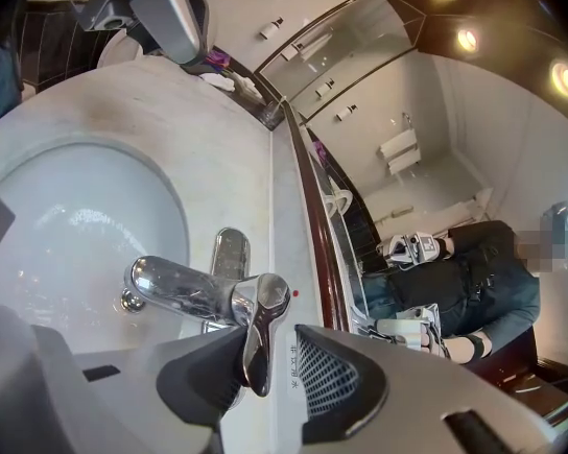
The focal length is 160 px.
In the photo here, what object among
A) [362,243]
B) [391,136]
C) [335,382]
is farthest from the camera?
[362,243]

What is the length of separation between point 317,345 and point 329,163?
1.584 meters

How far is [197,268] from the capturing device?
19.8cm

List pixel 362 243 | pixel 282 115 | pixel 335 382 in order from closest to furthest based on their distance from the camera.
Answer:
pixel 335 382 < pixel 282 115 < pixel 362 243

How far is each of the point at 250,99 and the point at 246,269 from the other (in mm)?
892

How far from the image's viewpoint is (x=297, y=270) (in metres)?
0.257

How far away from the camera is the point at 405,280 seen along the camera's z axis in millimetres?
556

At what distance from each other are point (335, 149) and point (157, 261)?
62.01 inches

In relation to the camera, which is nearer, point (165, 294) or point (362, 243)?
point (165, 294)

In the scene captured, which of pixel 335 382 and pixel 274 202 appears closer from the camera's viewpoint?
pixel 335 382

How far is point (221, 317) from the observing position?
0.444ft

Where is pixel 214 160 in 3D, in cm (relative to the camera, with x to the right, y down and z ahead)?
(-15.3, -15.3, 32.5)

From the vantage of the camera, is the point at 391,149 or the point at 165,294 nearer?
the point at 165,294

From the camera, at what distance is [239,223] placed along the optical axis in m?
0.295

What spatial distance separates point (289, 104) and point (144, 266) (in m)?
0.911

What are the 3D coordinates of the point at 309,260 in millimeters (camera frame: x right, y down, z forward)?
(41, 53, 248)

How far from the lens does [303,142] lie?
0.442m

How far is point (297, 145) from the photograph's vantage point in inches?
17.85

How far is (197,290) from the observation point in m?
0.115

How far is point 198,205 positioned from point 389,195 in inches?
74.36

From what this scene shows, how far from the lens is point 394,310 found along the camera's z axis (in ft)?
1.781

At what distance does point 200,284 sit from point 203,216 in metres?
0.153

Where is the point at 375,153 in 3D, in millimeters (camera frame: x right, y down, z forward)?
(862, -699, 1335)
